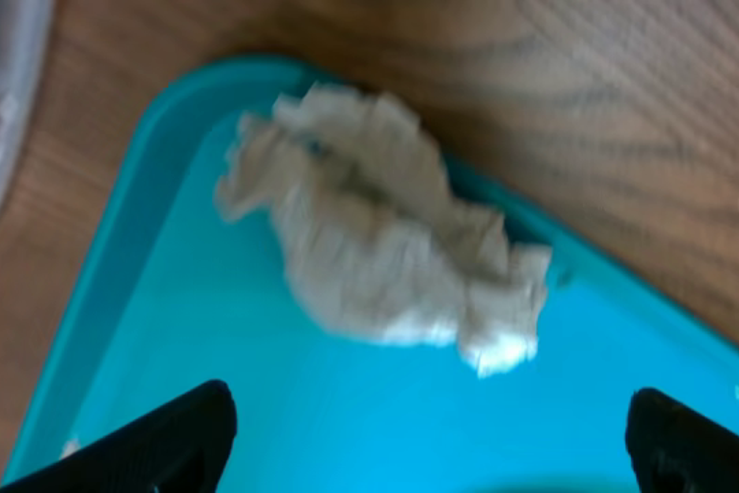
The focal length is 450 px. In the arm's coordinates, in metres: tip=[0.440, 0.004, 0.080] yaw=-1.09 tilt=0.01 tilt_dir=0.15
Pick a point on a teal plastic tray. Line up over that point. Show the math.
Teal plastic tray: at (368, 418)
Going straight down, the gripper lands at: (430, 277)
Error right in the picture ≈ -0.029 m
Error up in the picture ≈ -0.093 m
Picture right, in the arm's axes = (cos(yaw), sin(yaw)) = (cos(-1.09), sin(-1.09)) = (0.462, -0.887)
Picture up, in the arm's axes = (-sin(yaw), cos(yaw)) = (0.887, 0.462)
Move = error right * picture right + error up * picture up = -0.029 * (0.462, -0.887) + (-0.093) * (0.887, 0.462) = (-0.096, -0.017) m
Target = tip + move = (0.440, 0.004) + (-0.096, -0.017) = (0.344, -0.013) m
Length of the move = sqrt((-0.096)^2 + (-0.017)^2) = 0.097 m
Lined up before the move (within 0.02 m)? 0.097 >= 0.02, so no
